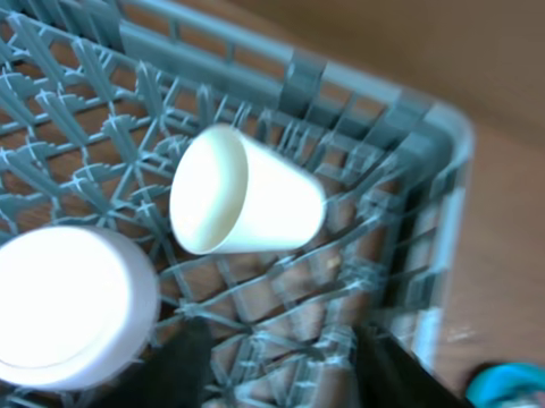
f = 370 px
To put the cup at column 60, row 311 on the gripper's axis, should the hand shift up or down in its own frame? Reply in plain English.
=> You'd move down.
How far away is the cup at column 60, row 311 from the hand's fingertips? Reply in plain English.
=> I estimate 196 mm.
